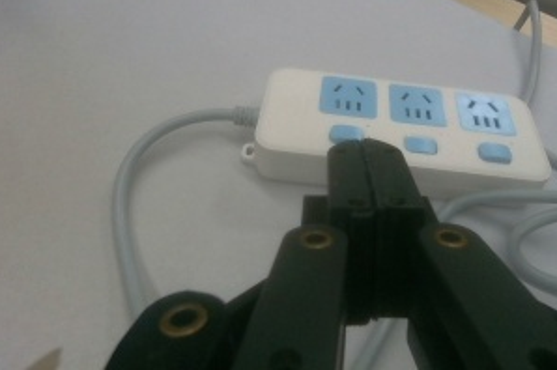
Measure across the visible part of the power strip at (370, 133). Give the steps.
Real size ≈ 16.3 cm
Endpoints: (258, 121), (544, 154)
Size in pixels = sqrt((544 - 258)^2 + (154 - 121)^2) = 288 px
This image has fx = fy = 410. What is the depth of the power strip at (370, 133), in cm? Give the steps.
Distance = focal length * real size / size in pixels = 410 * 16.3 / 288 = 23.2 cm
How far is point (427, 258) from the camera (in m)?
0.068
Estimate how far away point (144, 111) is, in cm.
26.5
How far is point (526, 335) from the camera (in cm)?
5.0
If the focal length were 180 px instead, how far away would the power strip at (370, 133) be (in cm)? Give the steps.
Distance = focal length * real size / size in pixels = 180 * 16.3 / 288 = 10.2 cm
